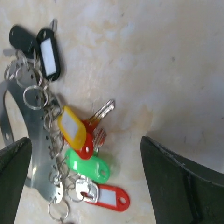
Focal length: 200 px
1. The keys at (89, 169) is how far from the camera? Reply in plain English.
The keys at (89, 169) appears at a camera distance of 173 millimeters.
